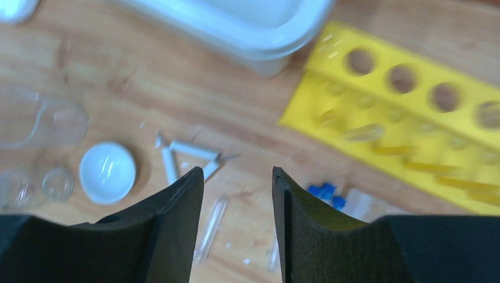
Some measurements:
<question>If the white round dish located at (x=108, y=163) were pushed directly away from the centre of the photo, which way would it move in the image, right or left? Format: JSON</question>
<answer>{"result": "left"}</answer>
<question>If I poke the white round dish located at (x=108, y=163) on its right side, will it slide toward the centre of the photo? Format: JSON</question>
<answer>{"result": "no"}</answer>
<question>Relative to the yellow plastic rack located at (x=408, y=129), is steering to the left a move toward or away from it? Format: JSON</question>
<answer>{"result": "away from"}</answer>
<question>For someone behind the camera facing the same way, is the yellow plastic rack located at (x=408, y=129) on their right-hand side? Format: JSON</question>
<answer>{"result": "yes"}</answer>
